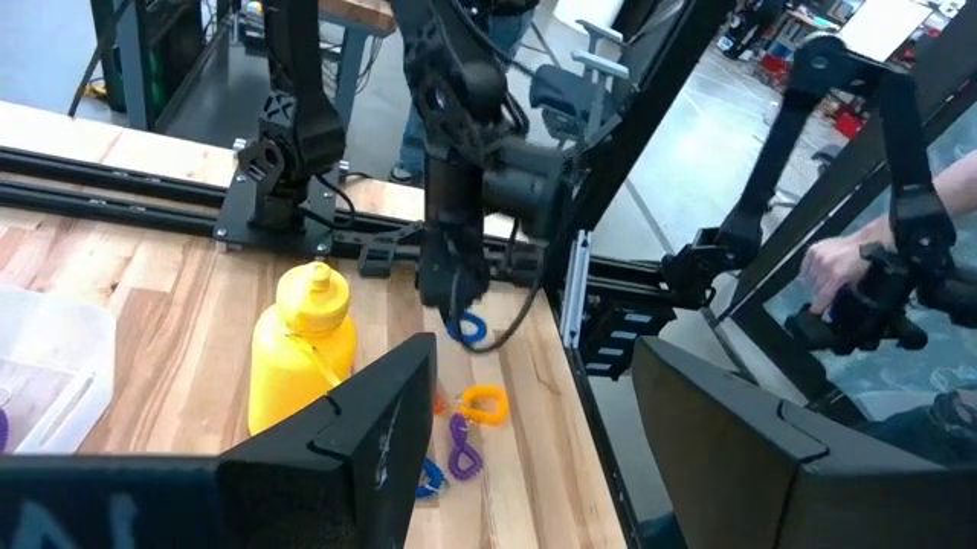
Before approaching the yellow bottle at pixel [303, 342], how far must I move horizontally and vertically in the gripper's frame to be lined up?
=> left by 0.140 m, down by 0.100 m
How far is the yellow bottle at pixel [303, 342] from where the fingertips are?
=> 0.268 m
